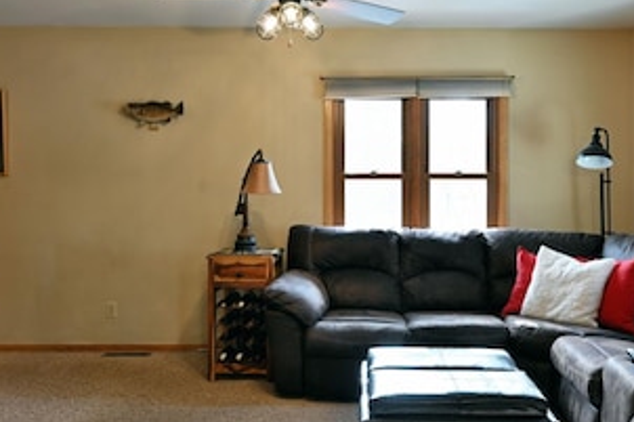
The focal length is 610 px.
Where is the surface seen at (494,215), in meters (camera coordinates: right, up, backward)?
(1.42, -0.03, -4.73)

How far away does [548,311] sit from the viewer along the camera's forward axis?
3701mm

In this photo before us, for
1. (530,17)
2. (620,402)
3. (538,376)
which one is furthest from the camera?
(530,17)

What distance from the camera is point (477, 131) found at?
4.75 meters

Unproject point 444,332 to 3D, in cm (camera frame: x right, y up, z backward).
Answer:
(78, -73, -368)

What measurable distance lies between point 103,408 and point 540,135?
3596mm

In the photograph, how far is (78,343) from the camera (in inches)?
196

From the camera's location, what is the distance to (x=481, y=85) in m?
4.59

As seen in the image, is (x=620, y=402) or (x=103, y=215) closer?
(x=620, y=402)

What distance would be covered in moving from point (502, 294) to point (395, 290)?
2.45 feet

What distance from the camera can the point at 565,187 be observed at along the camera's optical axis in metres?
4.67

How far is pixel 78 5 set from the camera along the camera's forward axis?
4.27 m

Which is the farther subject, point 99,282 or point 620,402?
point 99,282

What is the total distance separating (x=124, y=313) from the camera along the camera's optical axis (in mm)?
4941

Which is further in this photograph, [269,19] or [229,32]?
[229,32]

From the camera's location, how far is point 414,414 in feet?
8.21

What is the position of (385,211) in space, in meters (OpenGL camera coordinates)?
(0.56, 0.01, -4.86)

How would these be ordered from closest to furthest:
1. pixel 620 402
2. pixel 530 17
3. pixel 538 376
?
pixel 620 402 < pixel 538 376 < pixel 530 17

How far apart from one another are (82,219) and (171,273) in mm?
807

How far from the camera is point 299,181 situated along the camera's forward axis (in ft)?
15.8

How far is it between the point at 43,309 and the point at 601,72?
4759 mm

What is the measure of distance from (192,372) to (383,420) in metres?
2.19

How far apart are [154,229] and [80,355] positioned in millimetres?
1086
